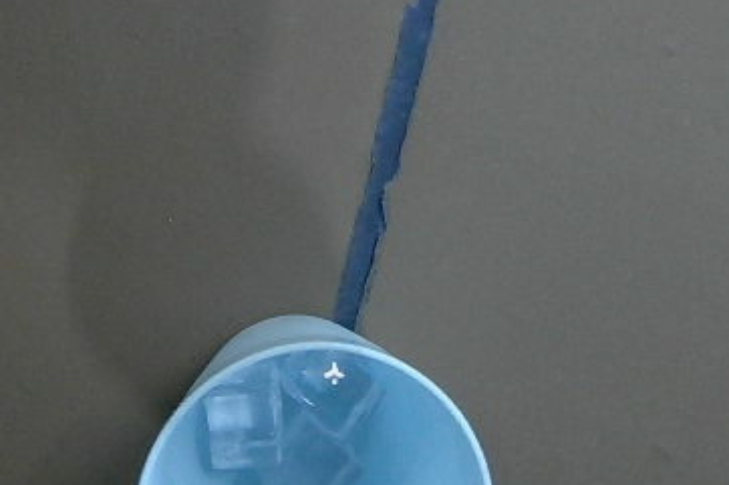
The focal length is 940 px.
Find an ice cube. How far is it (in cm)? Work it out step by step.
Pixel: (240, 409)
Edges: (207, 421), (281, 414)
Size in pixels = sqrt((281 - 207)**2 + (421 - 414)**2) = 74 px
True size ~ 2.1 cm
Depth = focal length * true size / size in pixels = 940 * 2.1 / 74 = 26.7 cm
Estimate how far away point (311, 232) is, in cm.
28.2
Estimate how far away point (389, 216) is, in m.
0.284
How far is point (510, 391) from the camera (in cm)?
28.6
